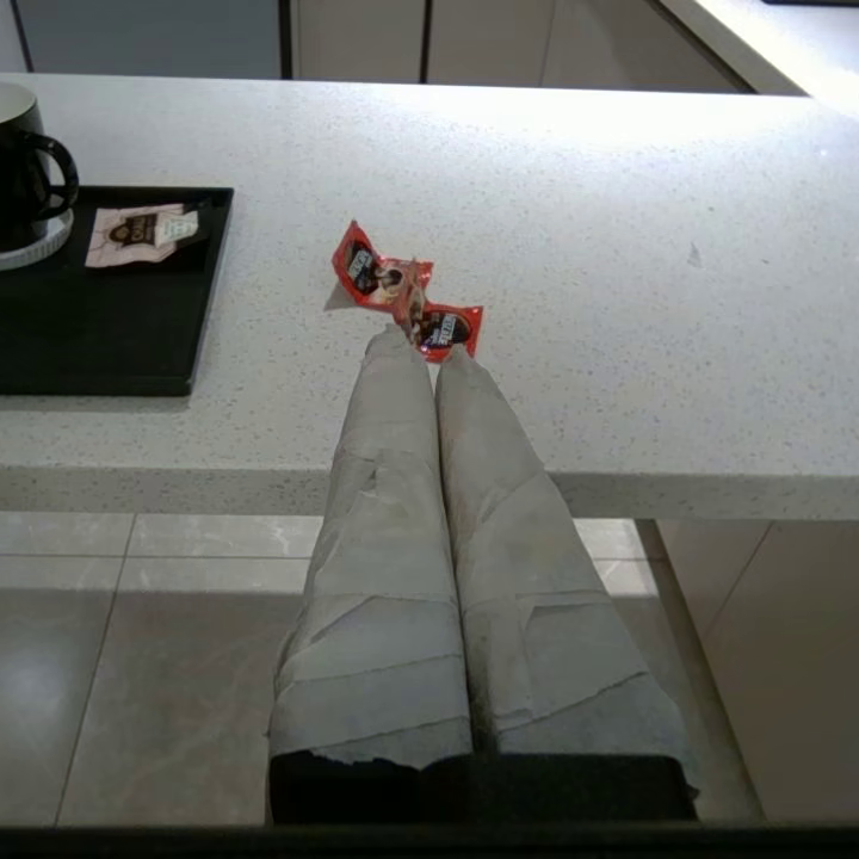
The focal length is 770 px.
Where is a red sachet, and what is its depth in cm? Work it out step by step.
Location: (376, 276)
Edges: (336, 252), (407, 290)
Size in the image = sqrt((407 - 336)^2 + (290 - 252)^2) = 81 px
Real size ≈ 5.6 cm
Depth = focal length * real size / size in the image = 770 * 5.6 / 81 = 53.2 cm
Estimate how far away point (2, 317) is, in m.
0.50
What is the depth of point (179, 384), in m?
0.44
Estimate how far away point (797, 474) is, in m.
0.42
